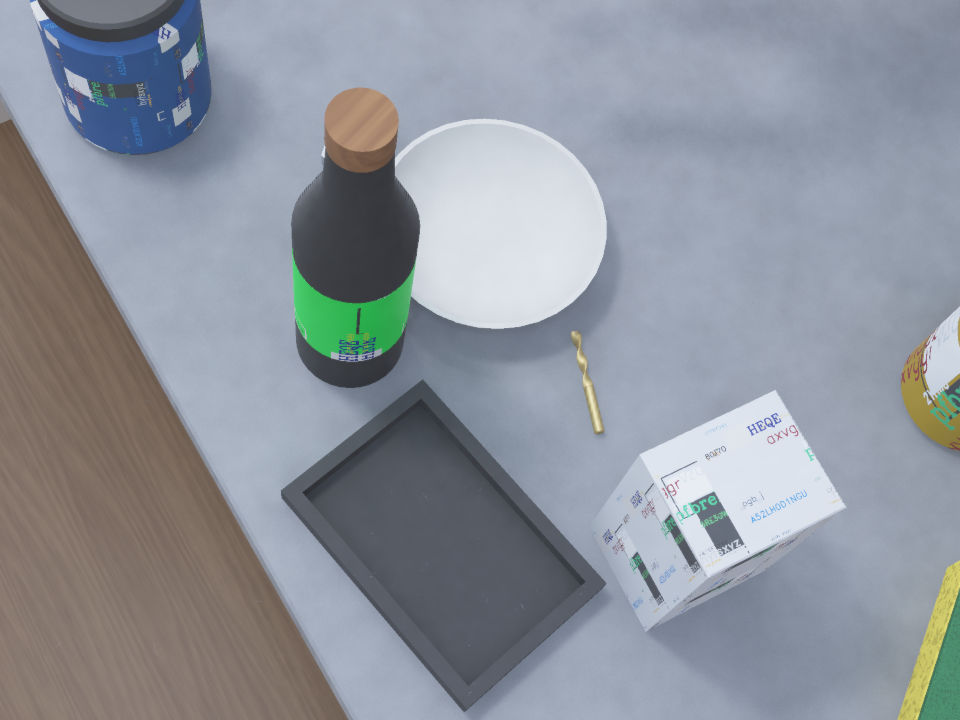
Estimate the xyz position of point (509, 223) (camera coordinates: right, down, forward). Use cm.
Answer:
(1.7, -7.9, 80.8)

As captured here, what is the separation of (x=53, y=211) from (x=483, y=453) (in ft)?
3.450

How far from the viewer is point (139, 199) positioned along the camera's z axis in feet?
2.601

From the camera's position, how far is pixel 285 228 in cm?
79.6

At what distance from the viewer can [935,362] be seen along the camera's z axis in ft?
2.458

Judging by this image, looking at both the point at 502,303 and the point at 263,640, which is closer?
the point at 502,303

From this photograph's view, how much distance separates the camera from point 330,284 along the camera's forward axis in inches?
25.33

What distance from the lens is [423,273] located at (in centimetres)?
78.6

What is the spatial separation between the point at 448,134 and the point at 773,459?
28.3 centimetres

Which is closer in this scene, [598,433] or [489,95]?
[598,433]

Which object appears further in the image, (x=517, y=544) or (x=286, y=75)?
(x=286, y=75)

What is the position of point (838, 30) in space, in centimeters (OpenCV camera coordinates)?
(22.9, -21.0, 88.9)

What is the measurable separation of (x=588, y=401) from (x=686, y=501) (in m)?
0.156

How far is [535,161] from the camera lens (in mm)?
809

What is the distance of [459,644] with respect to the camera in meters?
0.716

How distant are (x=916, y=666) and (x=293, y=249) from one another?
1.288 ft

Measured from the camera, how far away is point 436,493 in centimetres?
74.5
